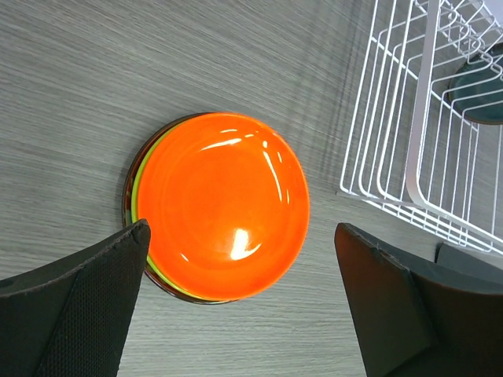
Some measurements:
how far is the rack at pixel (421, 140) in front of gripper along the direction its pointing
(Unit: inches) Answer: Something like 4.1 inches.
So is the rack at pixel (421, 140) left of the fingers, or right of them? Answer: Right, no doubt.
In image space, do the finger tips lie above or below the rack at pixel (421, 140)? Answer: The finger tips appear below the rack at pixel (421, 140) in the camera image.
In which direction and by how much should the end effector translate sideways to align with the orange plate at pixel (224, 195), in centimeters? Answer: That's 2.0 centimeters left.
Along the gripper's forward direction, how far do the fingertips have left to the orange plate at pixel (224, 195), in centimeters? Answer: About 8.2 centimeters along the axis.
